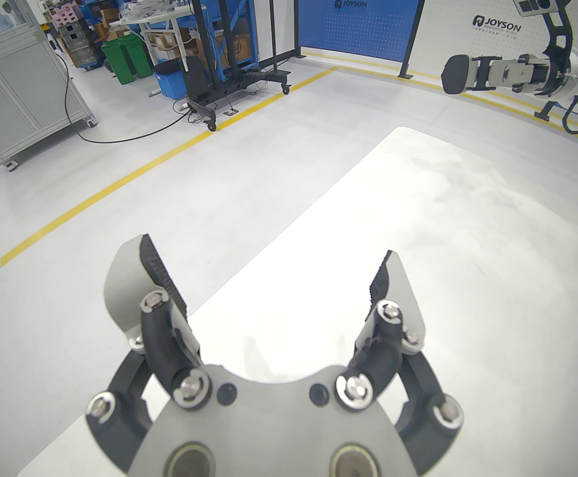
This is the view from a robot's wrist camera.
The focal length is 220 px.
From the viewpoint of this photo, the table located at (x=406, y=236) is 37.5 cm away.
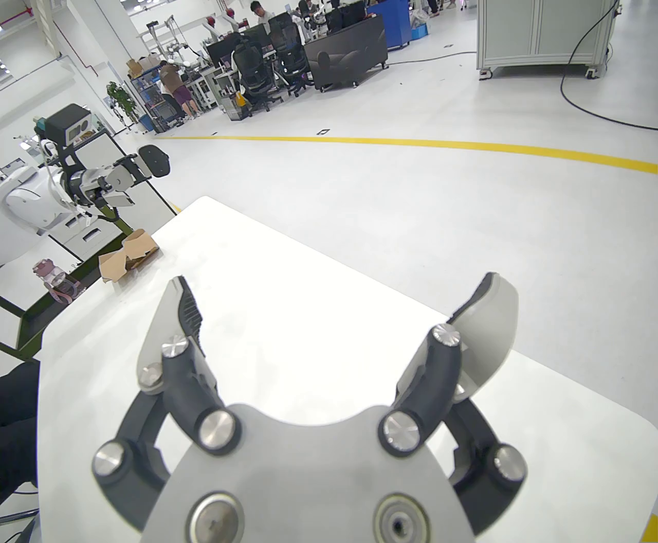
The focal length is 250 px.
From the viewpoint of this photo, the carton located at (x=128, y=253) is 59.0 cm away.
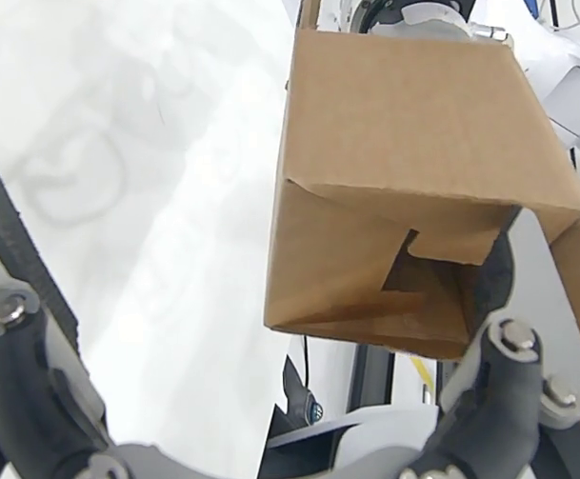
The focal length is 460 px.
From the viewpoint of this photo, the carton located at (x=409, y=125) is 12.7 cm away.
